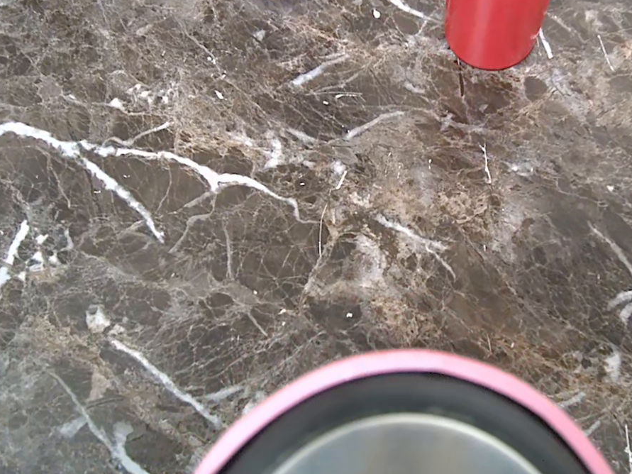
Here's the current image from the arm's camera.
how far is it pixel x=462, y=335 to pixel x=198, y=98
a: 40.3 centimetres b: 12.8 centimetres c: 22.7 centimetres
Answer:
c
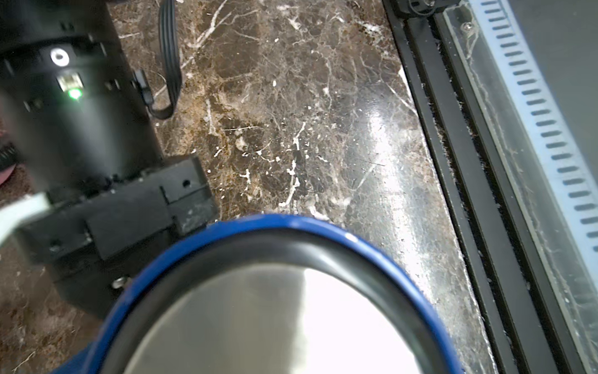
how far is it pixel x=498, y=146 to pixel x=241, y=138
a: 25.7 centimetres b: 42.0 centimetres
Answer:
a
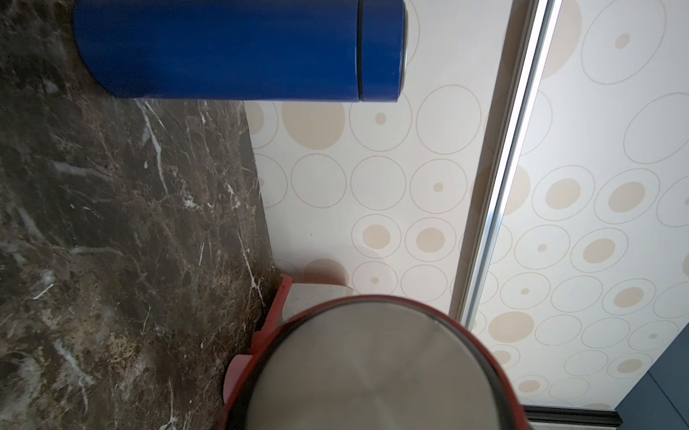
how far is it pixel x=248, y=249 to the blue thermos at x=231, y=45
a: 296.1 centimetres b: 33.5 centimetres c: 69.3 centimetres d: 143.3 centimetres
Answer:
b
